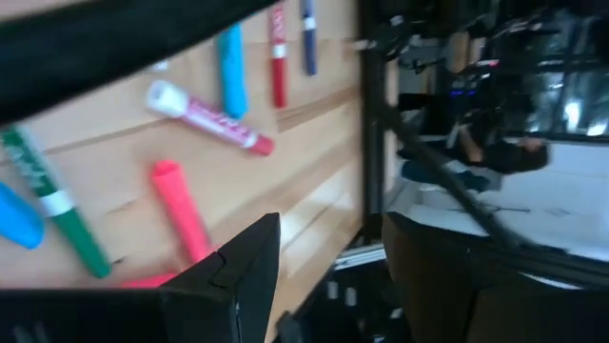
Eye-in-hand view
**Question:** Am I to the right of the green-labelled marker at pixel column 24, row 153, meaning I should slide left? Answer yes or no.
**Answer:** Yes.

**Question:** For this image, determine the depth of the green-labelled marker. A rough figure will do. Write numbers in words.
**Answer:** Fourteen centimetres.

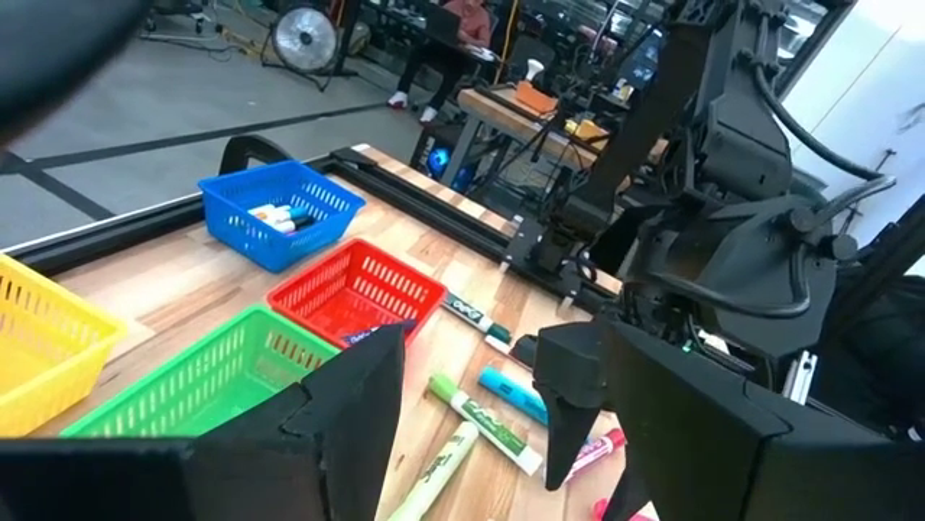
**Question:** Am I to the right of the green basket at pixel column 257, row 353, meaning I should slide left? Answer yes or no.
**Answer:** Yes.

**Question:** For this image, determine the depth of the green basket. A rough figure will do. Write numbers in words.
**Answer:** Thirty-six centimetres.

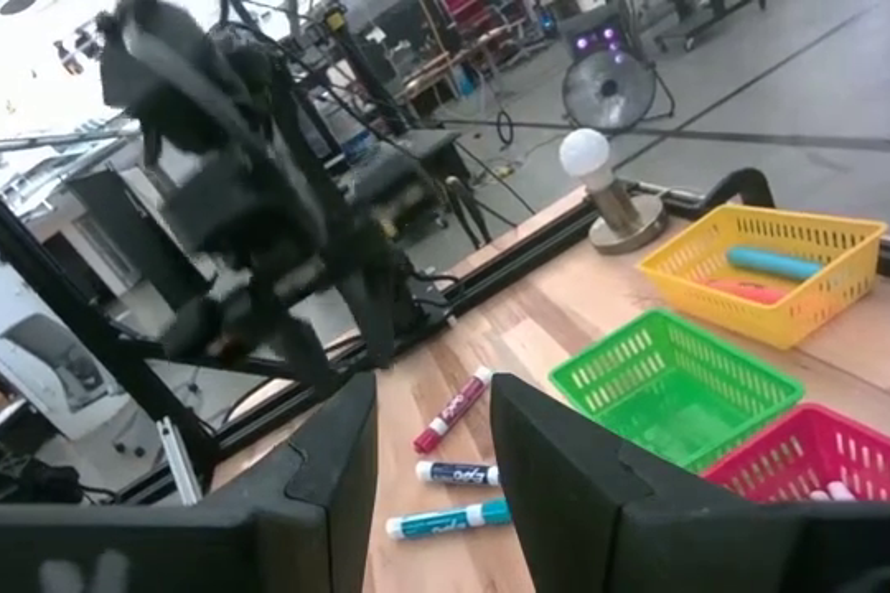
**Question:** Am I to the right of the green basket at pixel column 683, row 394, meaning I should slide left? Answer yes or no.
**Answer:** No.

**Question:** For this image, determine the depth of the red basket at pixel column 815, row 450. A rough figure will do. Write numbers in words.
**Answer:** Thirty-one centimetres.

